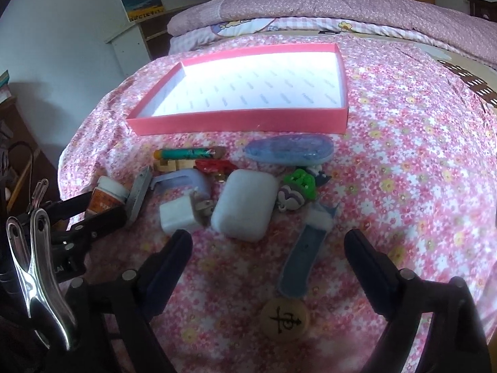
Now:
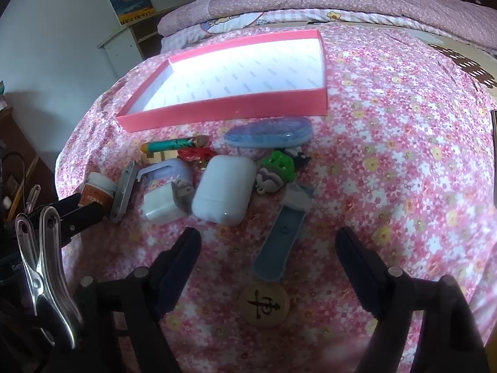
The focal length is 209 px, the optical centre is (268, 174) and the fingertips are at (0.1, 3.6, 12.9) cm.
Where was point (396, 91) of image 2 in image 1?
[410, 112]
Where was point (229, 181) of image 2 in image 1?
[250, 197]
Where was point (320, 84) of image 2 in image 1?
[338, 101]
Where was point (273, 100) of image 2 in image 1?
[293, 115]
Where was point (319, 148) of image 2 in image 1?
[338, 167]
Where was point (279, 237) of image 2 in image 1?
[300, 255]
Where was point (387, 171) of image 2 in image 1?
[402, 193]
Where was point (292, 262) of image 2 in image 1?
[312, 279]
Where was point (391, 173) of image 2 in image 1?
[406, 195]
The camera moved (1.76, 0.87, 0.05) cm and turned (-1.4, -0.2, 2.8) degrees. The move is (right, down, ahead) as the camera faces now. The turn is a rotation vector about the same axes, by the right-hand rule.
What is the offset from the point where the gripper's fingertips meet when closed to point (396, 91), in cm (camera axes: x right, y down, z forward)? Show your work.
In image 1: (410, 112)
Lens distortion: too large to triangulate
Depth by eye: about 19.2 cm
Right of the camera: about 14.6 cm
Down from the camera: about -9.4 cm
From the fingertips = (right, down, depth) - fingertips = (14.6, -9.4, 19.2) - (0.1, 3.6, 12.9) = (14.5, -13.0, 6.3) cm
Would the fingertips close on that exact spot? no
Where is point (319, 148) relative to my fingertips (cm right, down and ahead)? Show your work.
In image 1: (338, 167)
Lens distortion: too large to triangulate
Depth by eye: about 17.2 cm
Right of the camera = (x - centre x) * depth / focal length = (319 - 268) * 17.2 / 209 = 4.2 cm
Down from the camera = (y - centre y) * depth / focal length = (148 - 174) * 17.2 / 209 = -2.1 cm
From the fingertips = (right, down, depth) - fingertips = (4.2, -2.1, 17.2) - (0.1, 3.6, 12.9) = (4.1, -5.7, 4.3) cm
Would the fingertips close on that exact spot? no
